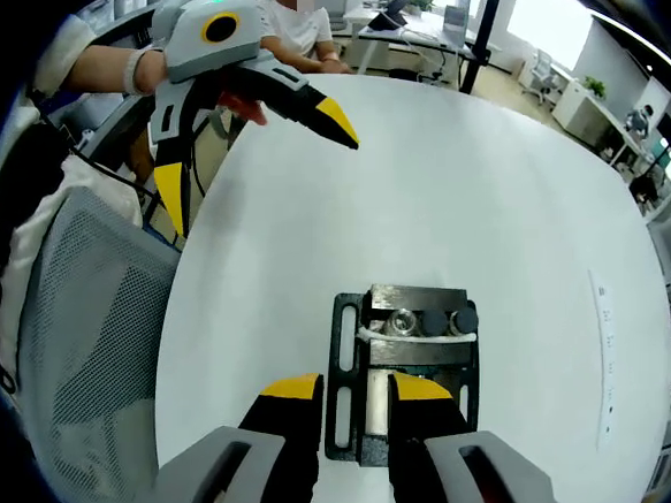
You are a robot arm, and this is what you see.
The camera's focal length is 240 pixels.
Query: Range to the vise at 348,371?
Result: It's 188 mm away.
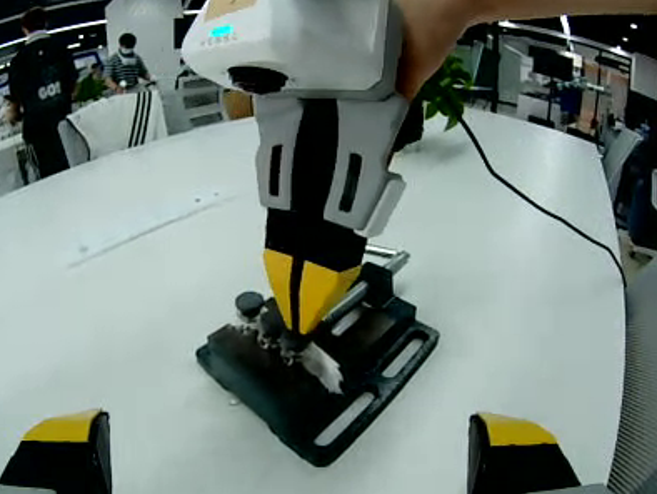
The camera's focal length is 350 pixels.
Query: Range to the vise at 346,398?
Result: It's 226 mm away.
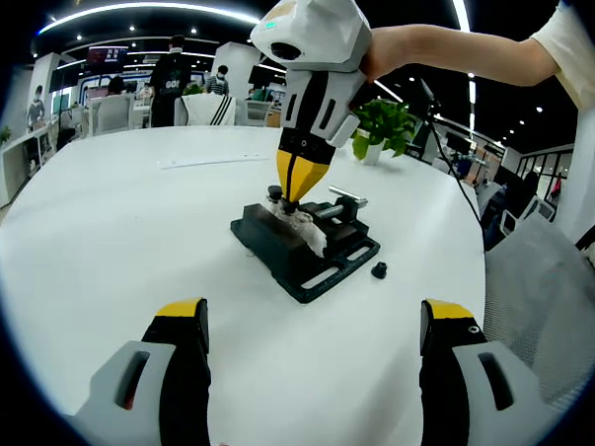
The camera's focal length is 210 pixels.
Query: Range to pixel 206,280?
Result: It's 175 mm away.
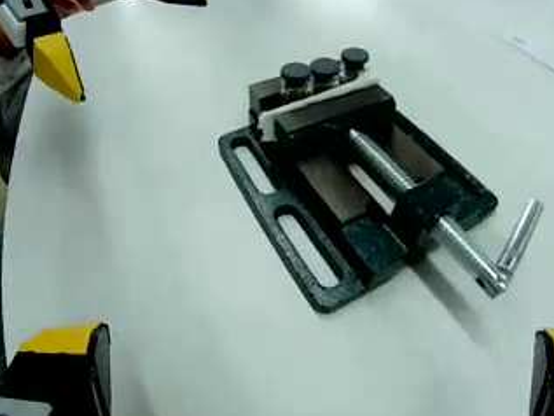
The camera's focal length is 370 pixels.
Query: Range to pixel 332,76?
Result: It's 221 mm away.
